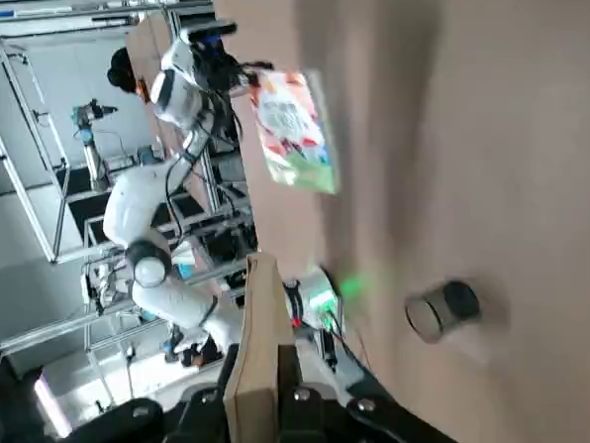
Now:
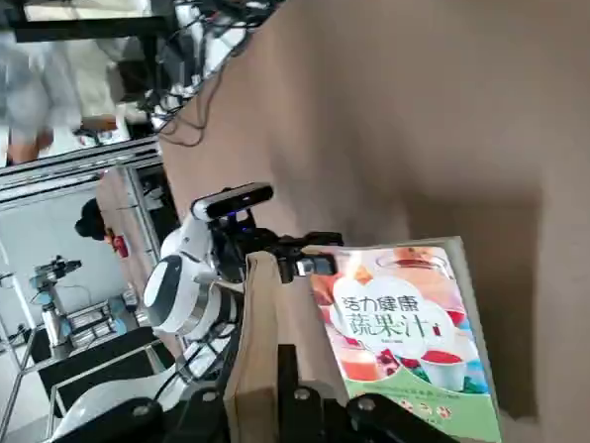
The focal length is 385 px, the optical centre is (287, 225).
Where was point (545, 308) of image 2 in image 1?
[501, 119]
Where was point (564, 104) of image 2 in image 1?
out of view
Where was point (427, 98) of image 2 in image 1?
out of view
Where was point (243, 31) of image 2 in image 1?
out of view
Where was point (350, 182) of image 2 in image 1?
[391, 27]
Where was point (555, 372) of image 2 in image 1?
[496, 163]
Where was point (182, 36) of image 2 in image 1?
out of view
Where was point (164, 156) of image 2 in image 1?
[218, 0]
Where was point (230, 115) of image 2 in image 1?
out of view
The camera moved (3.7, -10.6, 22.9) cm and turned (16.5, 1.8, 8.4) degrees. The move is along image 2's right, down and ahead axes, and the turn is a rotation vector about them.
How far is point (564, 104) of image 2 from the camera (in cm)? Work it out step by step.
Same point in image 1: out of view, so can't triangulate
Estimated depth ≈ 28.2 cm
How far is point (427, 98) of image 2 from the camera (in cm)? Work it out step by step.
Same point in image 1: out of view, so can't triangulate
Estimated depth ≈ 37.8 cm
